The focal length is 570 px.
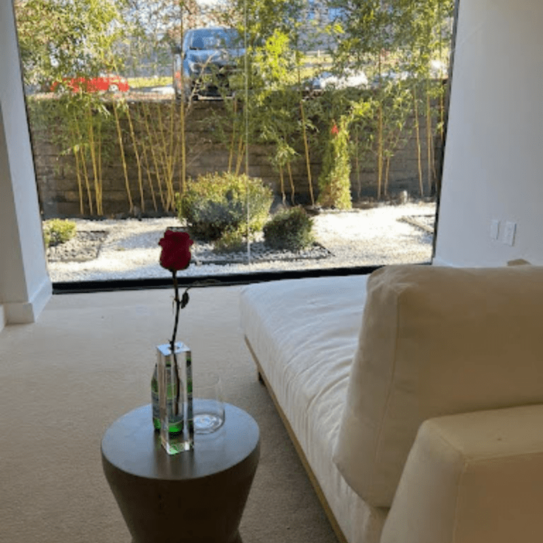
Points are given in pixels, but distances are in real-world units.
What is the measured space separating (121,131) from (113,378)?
6.18 feet

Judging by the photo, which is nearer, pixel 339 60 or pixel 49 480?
pixel 49 480

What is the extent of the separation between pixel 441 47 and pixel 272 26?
1203 millimetres

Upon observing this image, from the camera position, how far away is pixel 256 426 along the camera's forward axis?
1.37 metres

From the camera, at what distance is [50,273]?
392 cm

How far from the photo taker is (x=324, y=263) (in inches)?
168

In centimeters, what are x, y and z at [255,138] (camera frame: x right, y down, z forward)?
(-11, -92, 394)

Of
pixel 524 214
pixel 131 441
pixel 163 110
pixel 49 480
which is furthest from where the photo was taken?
pixel 163 110

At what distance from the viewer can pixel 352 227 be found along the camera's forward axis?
14.0ft

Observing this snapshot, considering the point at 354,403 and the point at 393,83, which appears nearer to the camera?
the point at 354,403

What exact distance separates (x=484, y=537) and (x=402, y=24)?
3825mm

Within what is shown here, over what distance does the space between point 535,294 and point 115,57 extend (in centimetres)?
338

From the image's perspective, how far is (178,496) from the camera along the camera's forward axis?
1.15 metres

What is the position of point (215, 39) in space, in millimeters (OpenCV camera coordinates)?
(-366, -1514, 3734)

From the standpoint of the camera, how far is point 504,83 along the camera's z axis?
3320mm

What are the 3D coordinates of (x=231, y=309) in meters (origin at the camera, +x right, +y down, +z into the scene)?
(-0.25, 0.23, 3.50)

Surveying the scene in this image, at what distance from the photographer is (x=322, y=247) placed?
4262 mm

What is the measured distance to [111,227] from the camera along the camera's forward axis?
3.95 meters

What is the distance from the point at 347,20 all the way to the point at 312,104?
1.97ft

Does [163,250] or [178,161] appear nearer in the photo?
[163,250]

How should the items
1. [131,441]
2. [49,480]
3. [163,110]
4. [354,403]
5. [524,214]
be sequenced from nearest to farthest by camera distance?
[354,403]
[131,441]
[49,480]
[524,214]
[163,110]

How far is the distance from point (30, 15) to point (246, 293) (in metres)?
2.35

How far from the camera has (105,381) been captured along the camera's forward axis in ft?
8.30
